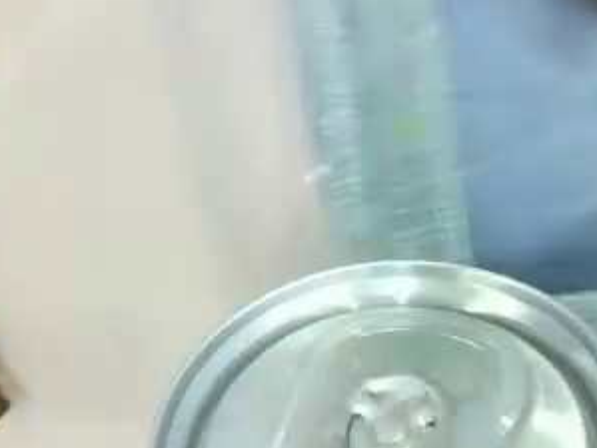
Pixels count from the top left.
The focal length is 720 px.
Let me know the depth of the surface at 212,437. Answer in inches.
Answer: 4.1 inches.
Please determine how far apart the surface at 586,19 and the surface at 402,393 are. Answer in inches.
Answer: 7.6 inches.
How much farther away does the surface at 328,55 sit than the surface at 296,433, in inches?
Answer: 6.3 inches.
Can you tell how far the surface at 402,393 is from the camera, in inches?
Answer: 4.1 inches.
Depth to the surface at 416,13, please. Answer in inches.
Answer: 9.8 inches.
How far into the scene is the surface at 558,165, counting from the camera, in inches?
Answer: 10.3 inches.
distance from camera to the surface at 586,19, in inches?
Answer: 9.6 inches.
What's the length of the vector from the surface at 558,165 to the surface at 328,55, in inches?
Answer: 3.8 inches.
